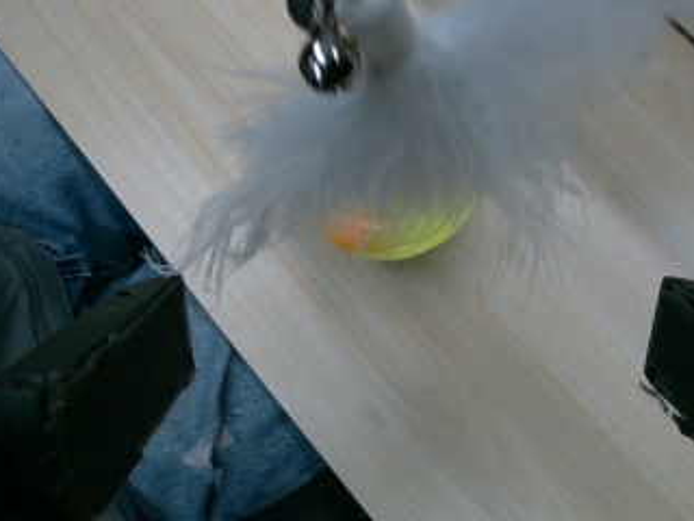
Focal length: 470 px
As seen in the photo, which lies farther from the camera: the spot at <185, 480> or the spot at <395, 469>? Reply in plain English.
Looking at the spot at <185, 480> and the spot at <395, 469>, the one further back is the spot at <185, 480>.

Work out how far the spot at <87, 46> is from the camera's viewpoint. Reply in plain English.
The estimated depth of the spot at <87, 46> from the camera is 28.0 cm.

Is the spot at <397, 320> in excess of 30 cm from the lens? Reply YES or NO.
NO

Now find how far the spot at <185, 480> is from the spot at <87, 46>. Reply in plain English.
From the spot at <87, 46> to the spot at <185, 480> it is 25.2 cm.

Could you estimate how far the spot at <324, 300> is from the camera? Reply in plain English.
Looking through the camera, the spot at <324, 300> is about 23.5 cm away.

What is the distance between the spot at <662, 44> and the spot at <339, 354>, measured point to point? Reply in plain English.
The real-world distance between the spot at <662, 44> and the spot at <339, 354> is approximately 21.9 cm.

